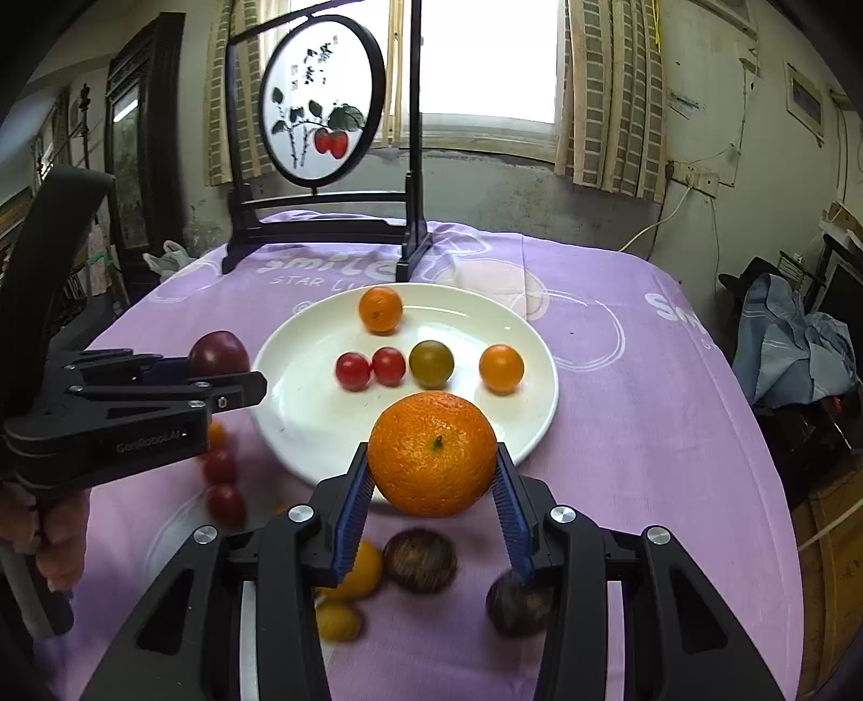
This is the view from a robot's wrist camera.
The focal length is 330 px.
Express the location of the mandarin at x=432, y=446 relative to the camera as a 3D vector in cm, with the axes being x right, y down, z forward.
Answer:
(0.0, 2.4, 9.9)
